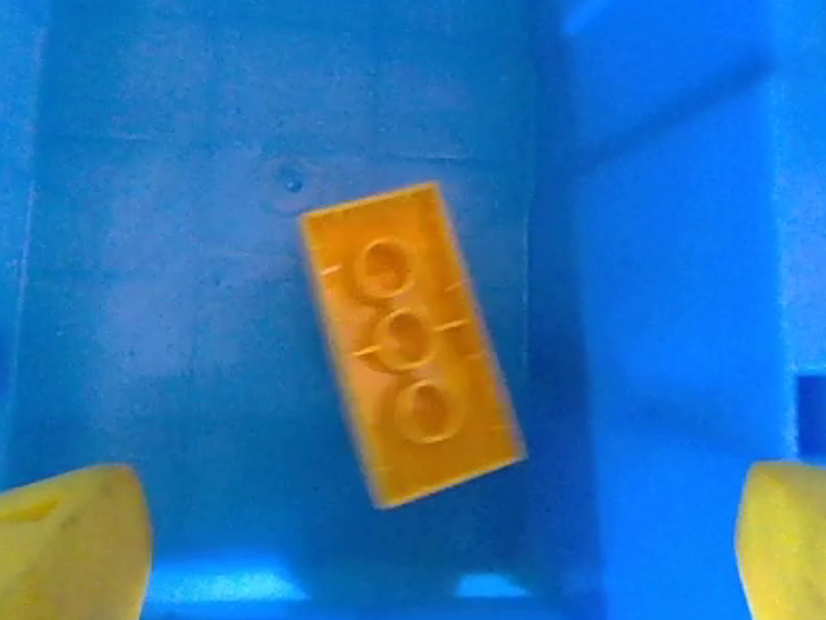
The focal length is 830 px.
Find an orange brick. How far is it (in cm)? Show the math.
Position in the image: (407, 338)
Edge pixels: (364, 199), (451, 485)
Apparent size = √((451 − 364)² + (485 − 199)²) = 299 px
Physical size ≈ 6.7 cm
Depth = focal length × physical size ÷ apparent size = 830 × 6.7 ÷ 299 = 18.6 cm
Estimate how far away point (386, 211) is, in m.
0.194
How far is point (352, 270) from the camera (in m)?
0.188
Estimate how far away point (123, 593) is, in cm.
8.8
